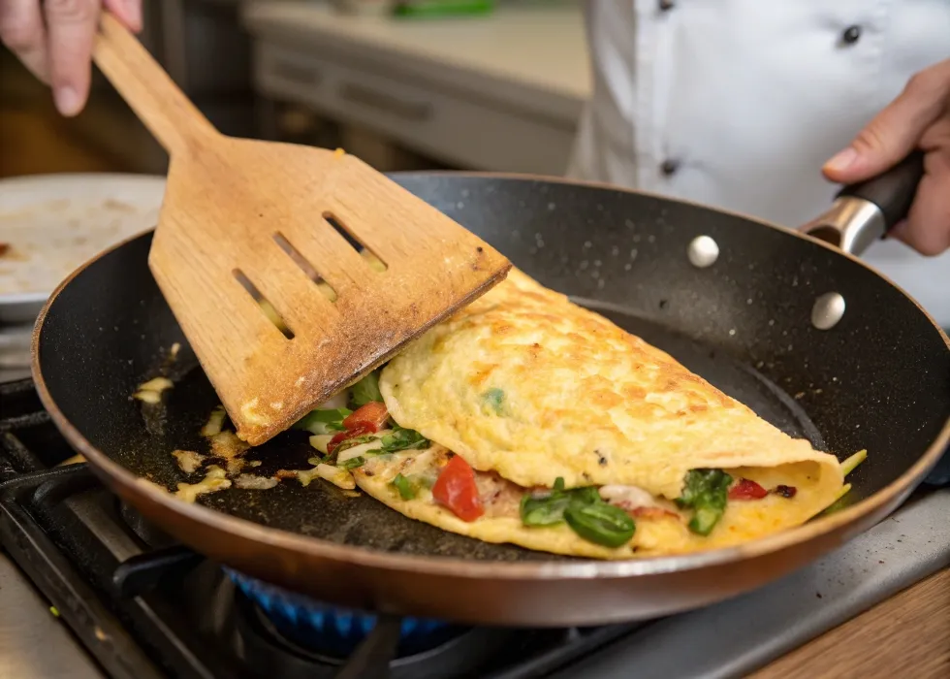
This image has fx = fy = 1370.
Prompt: What width must the gripper clear to close on the slotted wooden spatula at (289, 255) (m)?
Response: 0.095 meters.

Prompt: Work out how far the red tomato piece at (459, 490) is from the omelette at (568, 436). Report lengths in m.
Response: 0.044 meters.

Prompt: The red tomato piece at (459, 490), length end to end (m)?
Response: 0.022 meters.

Prompt: what depth is the slotted wooden spatula at (289, 255) at
Report lengths in m.
Response: 0.523 meters.

